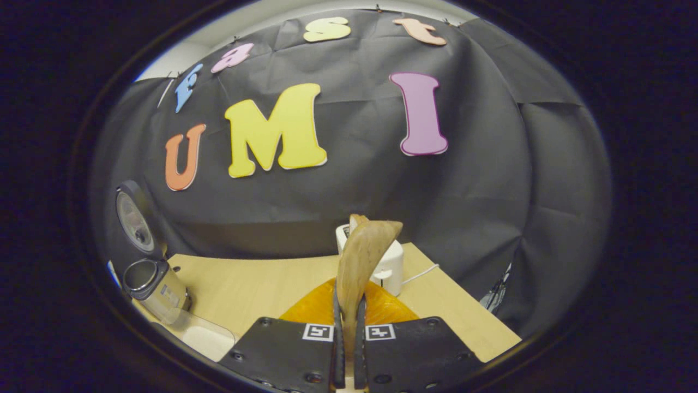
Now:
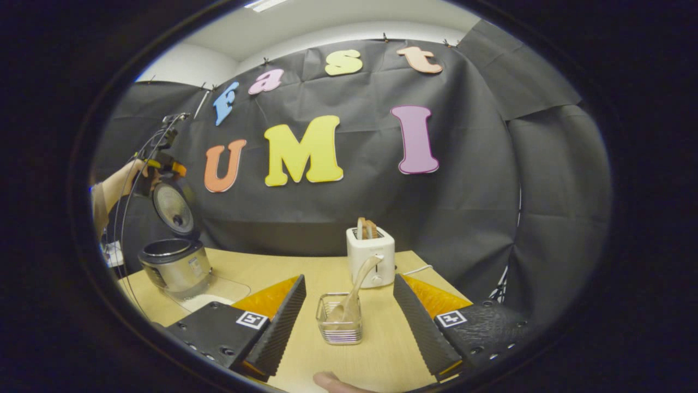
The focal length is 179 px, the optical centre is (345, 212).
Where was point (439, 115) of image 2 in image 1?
[446, 89]
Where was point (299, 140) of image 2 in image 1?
[267, 116]
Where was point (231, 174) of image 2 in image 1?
[191, 167]
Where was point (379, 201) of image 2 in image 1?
[374, 189]
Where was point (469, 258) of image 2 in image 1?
[475, 252]
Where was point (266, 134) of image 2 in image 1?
[227, 113]
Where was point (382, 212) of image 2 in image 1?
[380, 203]
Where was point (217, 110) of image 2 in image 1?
[178, 96]
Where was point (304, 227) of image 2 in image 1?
[283, 226]
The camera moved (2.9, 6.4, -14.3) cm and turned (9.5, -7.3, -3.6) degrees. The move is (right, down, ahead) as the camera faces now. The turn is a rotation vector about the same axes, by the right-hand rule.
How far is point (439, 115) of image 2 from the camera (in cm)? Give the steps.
Same point in image 1: (446, 89)
Lens distortion: too large to triangulate
Estimated depth ≈ 54.0 cm
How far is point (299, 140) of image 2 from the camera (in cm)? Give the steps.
Same point in image 1: (267, 116)
Lens distortion: too large to triangulate
Estimated depth ≈ 67.5 cm
